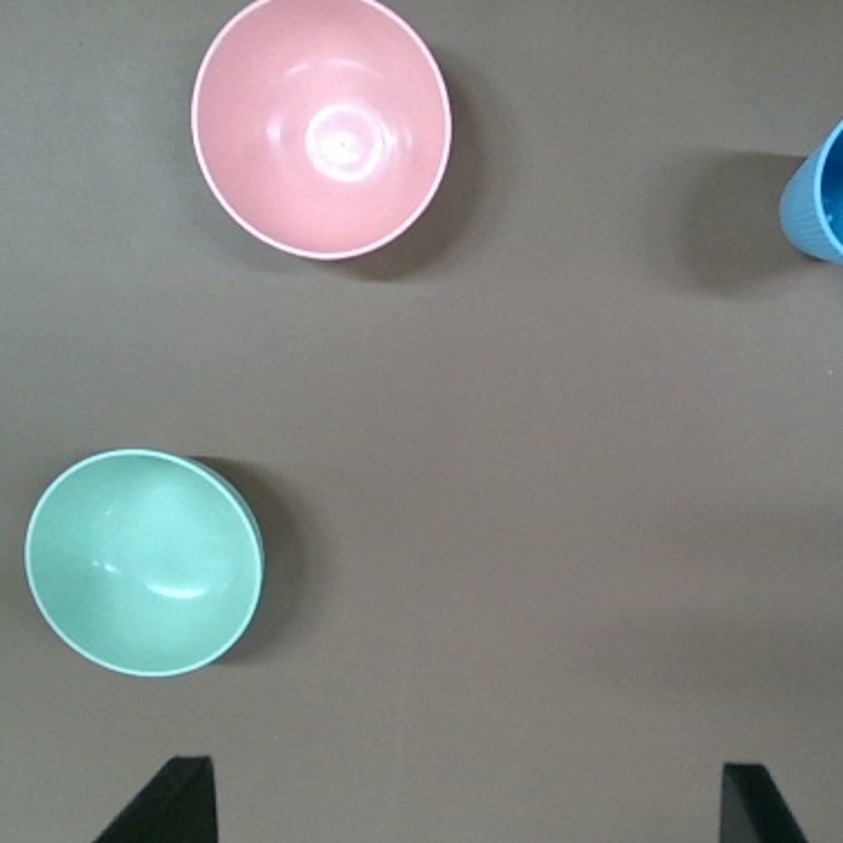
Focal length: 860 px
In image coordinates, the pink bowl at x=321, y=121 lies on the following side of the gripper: left.
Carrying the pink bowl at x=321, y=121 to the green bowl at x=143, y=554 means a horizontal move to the left in the frame.
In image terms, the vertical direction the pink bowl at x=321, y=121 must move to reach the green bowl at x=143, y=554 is down.
